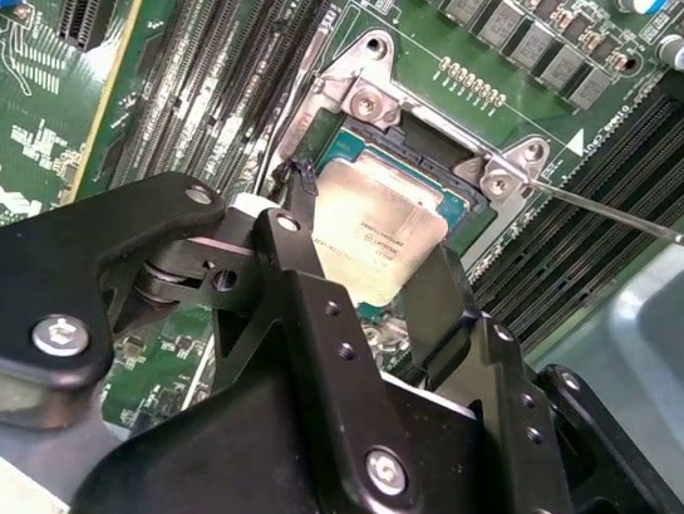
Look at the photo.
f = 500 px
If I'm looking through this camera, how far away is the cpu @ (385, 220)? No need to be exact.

15 centimetres

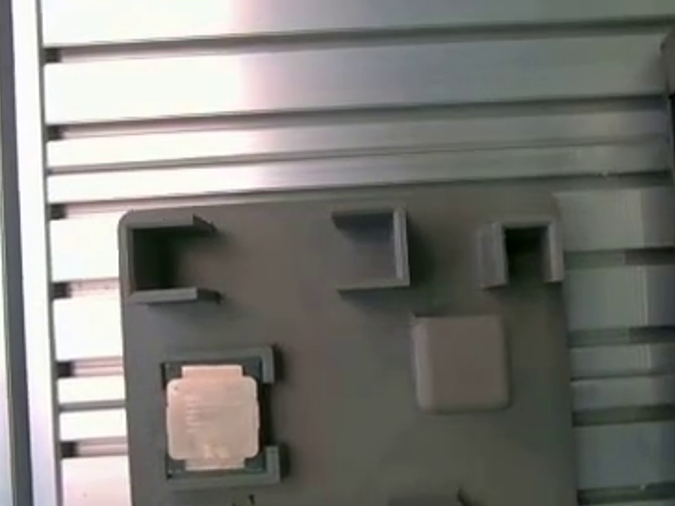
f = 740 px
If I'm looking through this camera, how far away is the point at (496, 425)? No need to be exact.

35 centimetres

